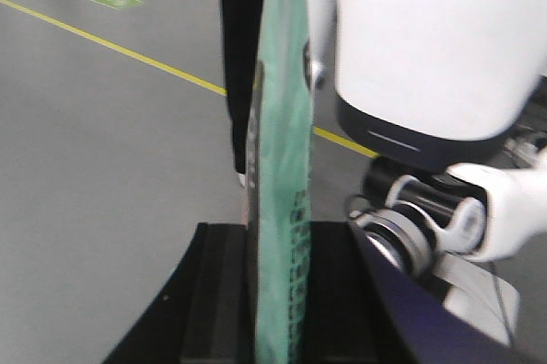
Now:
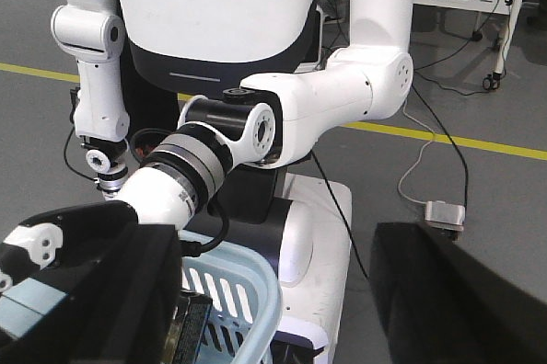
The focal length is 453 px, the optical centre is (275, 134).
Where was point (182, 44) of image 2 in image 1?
[388, 108]
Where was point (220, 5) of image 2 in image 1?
[436, 82]
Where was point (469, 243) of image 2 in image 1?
out of view
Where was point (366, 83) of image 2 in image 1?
out of view
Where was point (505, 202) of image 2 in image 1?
out of view
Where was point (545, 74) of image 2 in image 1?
out of view
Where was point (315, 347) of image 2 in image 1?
out of view
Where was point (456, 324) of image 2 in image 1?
on the gripper
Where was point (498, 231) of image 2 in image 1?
out of view
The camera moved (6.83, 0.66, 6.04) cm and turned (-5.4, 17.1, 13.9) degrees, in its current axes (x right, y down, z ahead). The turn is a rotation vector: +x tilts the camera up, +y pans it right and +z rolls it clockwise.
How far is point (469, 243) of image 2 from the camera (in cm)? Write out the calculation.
In image 1: out of view, so can't triangulate
Depth by eye ≈ 146.6 cm
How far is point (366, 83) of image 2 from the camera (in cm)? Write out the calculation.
In image 1: out of view, so can't triangulate
Depth by eye ≈ 55.0 cm
